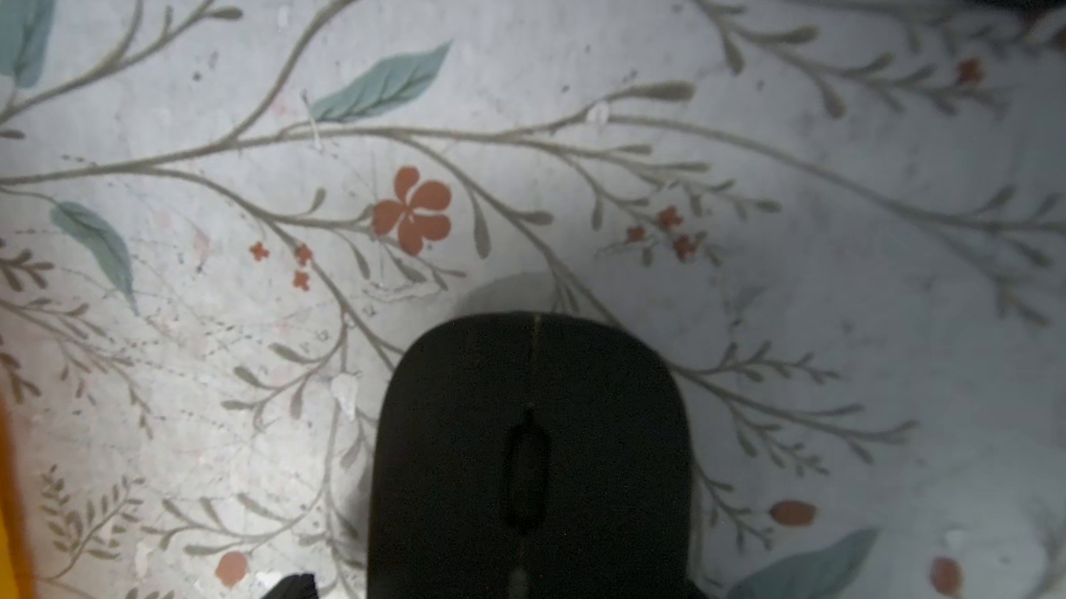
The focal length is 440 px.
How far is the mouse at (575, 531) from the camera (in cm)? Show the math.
Physical size ≈ 5.6 cm
Opposite edges: (368, 531), (689, 531)
Apparent size = 689 − 368 = 321 px
Depth = focal length × physical size ÷ apparent size = 440 × 5.6 ÷ 321 = 7.7 cm
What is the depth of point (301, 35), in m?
0.083
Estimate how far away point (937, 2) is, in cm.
6.8
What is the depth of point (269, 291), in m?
0.094
